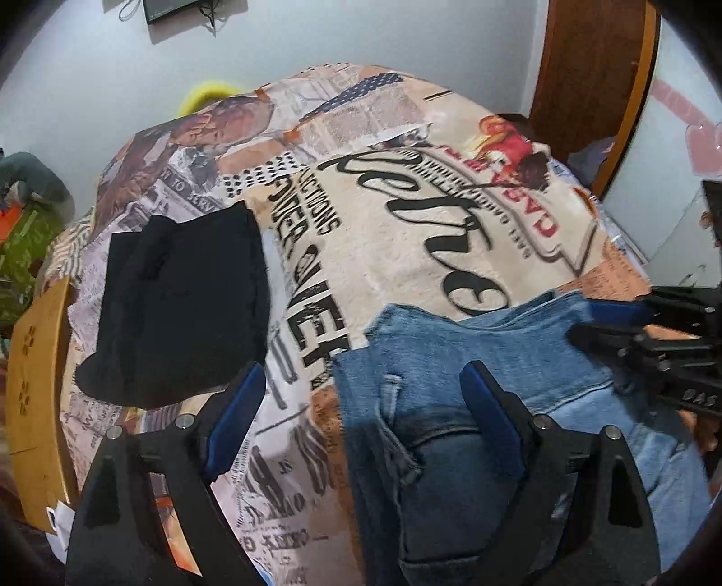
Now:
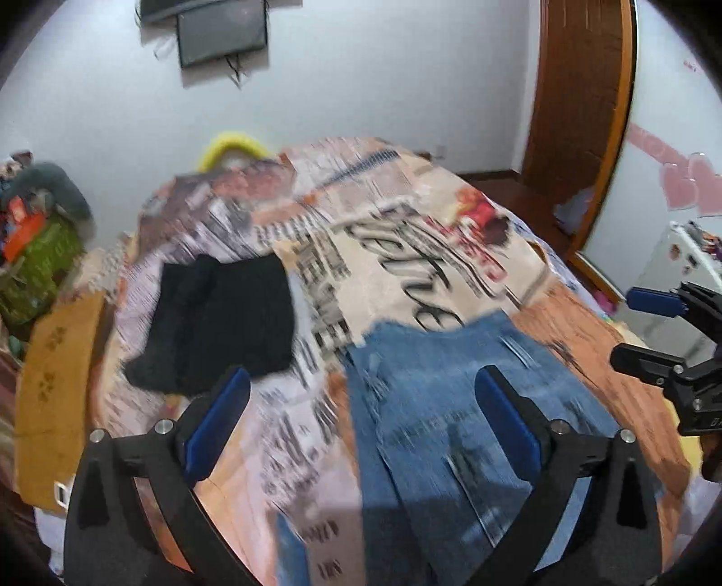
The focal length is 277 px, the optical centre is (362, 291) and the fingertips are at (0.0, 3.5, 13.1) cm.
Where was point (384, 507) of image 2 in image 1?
out of view
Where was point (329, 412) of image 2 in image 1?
[315, 445]
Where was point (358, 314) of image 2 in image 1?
[355, 289]
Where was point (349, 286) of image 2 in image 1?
[340, 242]
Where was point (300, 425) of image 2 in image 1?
[278, 461]
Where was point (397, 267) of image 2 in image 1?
[412, 213]
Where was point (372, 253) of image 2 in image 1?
[374, 192]
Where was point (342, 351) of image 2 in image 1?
[330, 353]
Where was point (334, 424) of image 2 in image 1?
[324, 464]
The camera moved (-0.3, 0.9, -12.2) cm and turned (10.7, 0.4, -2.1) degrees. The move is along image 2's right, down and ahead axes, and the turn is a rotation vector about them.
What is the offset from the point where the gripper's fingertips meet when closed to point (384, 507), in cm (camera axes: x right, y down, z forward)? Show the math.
In image 1: out of view, so can't triangulate
Estimated depth ≈ 15.0 cm
Right of the camera ≈ 1.5 cm
Down from the camera ≈ 15.1 cm
Offset = (right, down, depth) - fingertips = (1.5, 15.1, 15.0) - (0.0, 3.5, 13.1) = (1.5, 11.6, 1.9) cm
Between the fingers? no
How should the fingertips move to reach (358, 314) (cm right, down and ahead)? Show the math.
In image 1: (355, 289)
Lens distortion: small
Without the rotation = (355, 289) rotated by (-10.7, -0.4, 2.1) degrees = (352, 341)
Disparity in y = 341 - 314 = 27 px
Pixels from centre = 341 - 291 = 50 px
Depth = (focal length * move down - pixels from centre * move ahead) / disparity = (277 * 0.9 - 50 * (-12.2)) / 27 = (249.3 - (-610)) / 27 = 859.3 / 27 = 31.8 cm
Right of the camera = (x - centre x) * depth / focal length = (358 - 362) * 31.8 / 277 = -0.5 cm
Down from the camera = (y - centre y) * depth / focal length = (314 - 291) * 31.8 / 277 = 2.6 cm
Offset = (right, down, depth) - fingertips = (-0.5, 2.6, 31.8) - (0.0, 3.5, 13.1) = (-0.5, -0.9, 18.7) cm
Between the fingers? no
